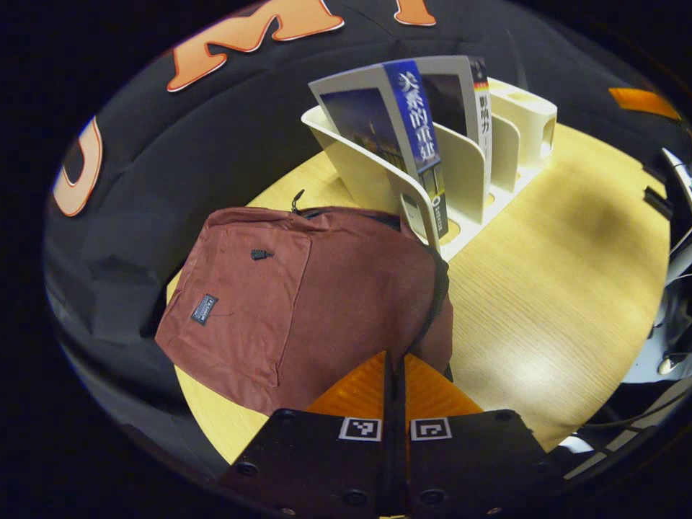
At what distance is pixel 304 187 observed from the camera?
0.506m

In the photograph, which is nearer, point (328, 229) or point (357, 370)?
point (357, 370)

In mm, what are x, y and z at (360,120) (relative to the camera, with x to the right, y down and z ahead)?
(7, -166, 203)

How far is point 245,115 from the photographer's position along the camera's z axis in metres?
0.364

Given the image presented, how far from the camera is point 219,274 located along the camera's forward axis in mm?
322

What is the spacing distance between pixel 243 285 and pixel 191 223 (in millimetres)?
346

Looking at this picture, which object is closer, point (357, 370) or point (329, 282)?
point (357, 370)

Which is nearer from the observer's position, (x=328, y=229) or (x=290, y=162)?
(x=328, y=229)

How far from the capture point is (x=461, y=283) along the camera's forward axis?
0.247 meters

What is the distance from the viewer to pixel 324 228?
0.283m

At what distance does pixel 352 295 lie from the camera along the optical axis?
24.3cm

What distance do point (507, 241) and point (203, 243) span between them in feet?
1.562

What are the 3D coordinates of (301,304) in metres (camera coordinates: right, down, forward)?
(-0.054, 0.060, 0.267)

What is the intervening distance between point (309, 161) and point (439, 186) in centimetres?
44.9

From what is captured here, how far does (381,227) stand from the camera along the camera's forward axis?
0.243 m

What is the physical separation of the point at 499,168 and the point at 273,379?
438 mm

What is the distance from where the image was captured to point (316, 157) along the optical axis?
559mm
